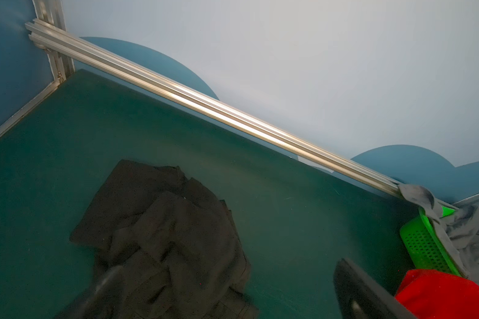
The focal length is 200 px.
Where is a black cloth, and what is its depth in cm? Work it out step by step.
Pixel: (156, 224)
Endpoints: (70, 239), (239, 239)
Apparent span = 239 - 70 = 169 px
Real span ≈ 23.7 cm
Distance from the camera = focal length * real span / apparent span = 200 * 23.7 / 169 = 28.0 cm
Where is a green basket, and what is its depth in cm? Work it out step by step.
Pixel: (426, 251)
Endpoints: (411, 258), (440, 241)
Apparent span = sqrt((440 - 411)^2 + (258 - 241)^2) = 34 px
Real span ≈ 8.2 cm
Distance from the camera = focal length * real span / apparent span = 200 * 8.2 / 34 = 48.2 cm
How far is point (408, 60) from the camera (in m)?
0.385
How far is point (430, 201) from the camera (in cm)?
51.7
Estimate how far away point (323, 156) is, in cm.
51.4
